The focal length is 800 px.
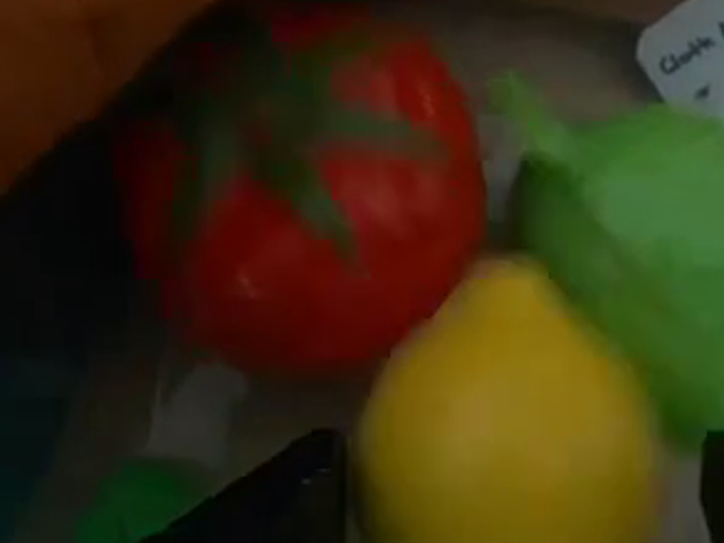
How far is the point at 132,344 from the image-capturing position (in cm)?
14.4

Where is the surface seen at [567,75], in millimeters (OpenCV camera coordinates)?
(43, -40, 165)

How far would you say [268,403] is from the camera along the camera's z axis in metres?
0.145

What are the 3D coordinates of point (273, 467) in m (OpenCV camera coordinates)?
(-0.010, 0.023, 0.093)

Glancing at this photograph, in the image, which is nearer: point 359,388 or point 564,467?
point 564,467

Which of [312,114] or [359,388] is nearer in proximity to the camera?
[312,114]

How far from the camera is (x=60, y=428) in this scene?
0.460 ft

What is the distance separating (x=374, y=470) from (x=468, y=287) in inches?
1.17

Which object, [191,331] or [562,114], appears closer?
[191,331]

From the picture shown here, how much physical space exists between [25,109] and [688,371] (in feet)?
0.300

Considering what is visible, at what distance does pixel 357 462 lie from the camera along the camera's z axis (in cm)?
11.6

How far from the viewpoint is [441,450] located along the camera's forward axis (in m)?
0.106

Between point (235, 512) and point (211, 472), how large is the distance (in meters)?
0.066

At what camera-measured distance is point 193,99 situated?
0.110 meters

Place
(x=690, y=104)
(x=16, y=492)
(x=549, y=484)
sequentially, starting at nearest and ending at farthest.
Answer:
(x=549, y=484)
(x=16, y=492)
(x=690, y=104)

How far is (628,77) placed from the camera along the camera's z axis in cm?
16.6

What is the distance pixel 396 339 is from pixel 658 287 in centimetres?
3.9

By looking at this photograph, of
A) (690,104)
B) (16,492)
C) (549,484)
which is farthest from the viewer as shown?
(690,104)

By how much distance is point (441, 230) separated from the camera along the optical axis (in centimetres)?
11.2

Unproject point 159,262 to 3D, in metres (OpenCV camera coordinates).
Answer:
(-0.028, -0.001, 0.116)

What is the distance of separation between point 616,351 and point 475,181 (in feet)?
0.107

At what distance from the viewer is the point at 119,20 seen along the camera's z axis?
84mm
